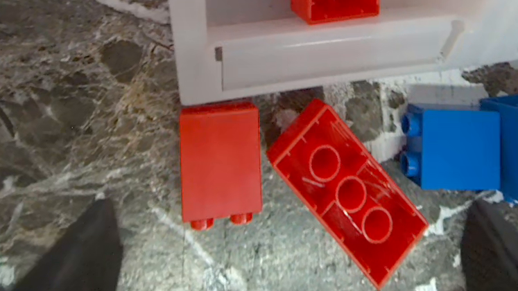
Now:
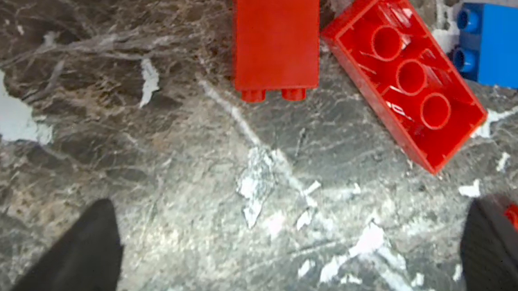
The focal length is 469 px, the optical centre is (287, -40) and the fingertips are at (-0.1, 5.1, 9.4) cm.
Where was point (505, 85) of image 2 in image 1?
[448, 189]
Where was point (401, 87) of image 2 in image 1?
[342, 205]
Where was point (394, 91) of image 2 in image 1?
[336, 209]
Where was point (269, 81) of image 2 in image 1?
[215, 209]
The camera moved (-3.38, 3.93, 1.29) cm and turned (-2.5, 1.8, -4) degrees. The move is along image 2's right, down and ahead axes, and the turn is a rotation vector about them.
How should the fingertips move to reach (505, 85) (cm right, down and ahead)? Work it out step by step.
Same point in image 1: (448, 189)
Lens distortion: small
With the camera's turn undone = (448, 189) rotated by (2.5, -1.8, 4) degrees = (414, 172)
Parallax in x = 414 − 505 = -91 px
Pixels from centre = 414 − 287 = 127 px
Depth = (focal length × move right − pixels from centre × move ahead) ÷ parallax = (469 × (-3.38) − 127 × 1.29) ÷ (-91) = (-1585.22 − 163.83) ÷ (-91) = -1749.05 ÷ (-91) = 19.2 cm
Right of the camera ≈ 9.0 cm
Down from the camera ≈ 4.8 cm
Offset = (right, down, depth) − fingertips = (9.0, 4.8, 19.2) − (-0.1, 5.1, 9.4) = (9.1, -0.3, 9.8) cm
Would the fingertips close on that exact spot? no
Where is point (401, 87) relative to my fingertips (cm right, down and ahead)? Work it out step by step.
Same point in image 1: (342, 205)
Lens distortion: small, but non-square pixels can throw off triangulation
Estimated depth ≈ 17.9 cm
Right of the camera ≈ 4.4 cm
Down from the camera ≈ 4.6 cm
Offset = (right, down, depth) − fingertips = (4.4, 4.6, 17.9) − (-0.1, 5.1, 9.4) = (4.5, -0.5, 8.5) cm
Would the fingertips close on that exact spot? no
